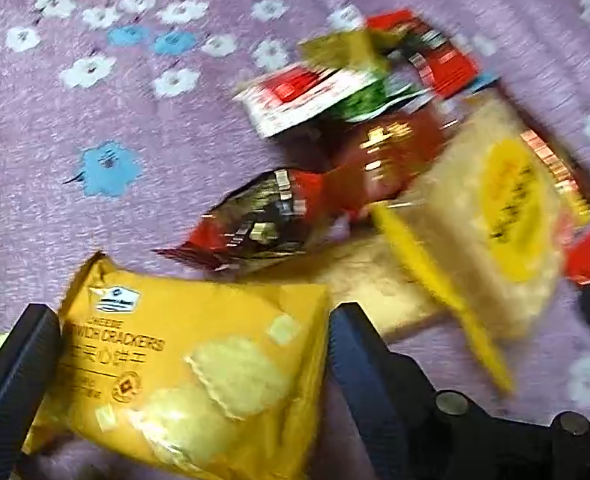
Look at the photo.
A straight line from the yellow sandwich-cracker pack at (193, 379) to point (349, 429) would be 61 millimeters long.
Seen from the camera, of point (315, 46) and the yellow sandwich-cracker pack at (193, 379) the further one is point (315, 46).
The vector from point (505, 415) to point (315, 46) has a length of 176 millimeters.
